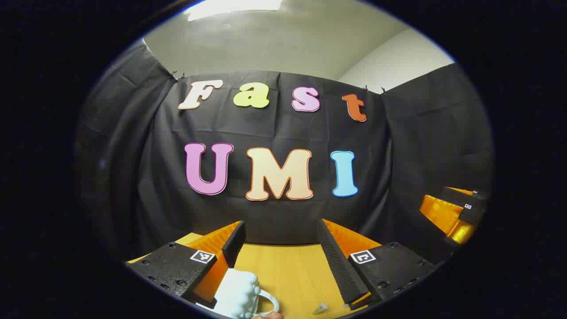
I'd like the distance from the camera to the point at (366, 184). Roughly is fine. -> About 0.71 m.
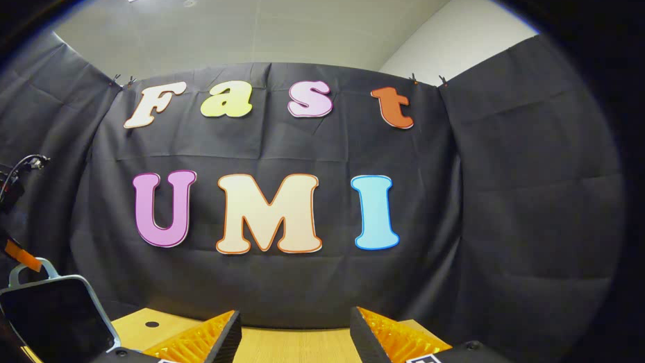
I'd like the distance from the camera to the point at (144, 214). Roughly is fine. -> About 0.60 m.
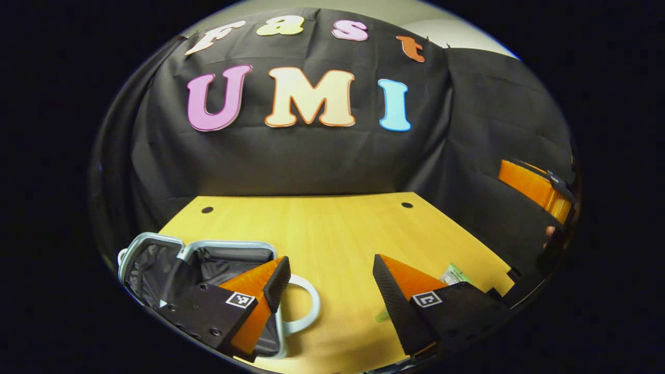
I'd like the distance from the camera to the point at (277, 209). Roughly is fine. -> About 0.57 m.
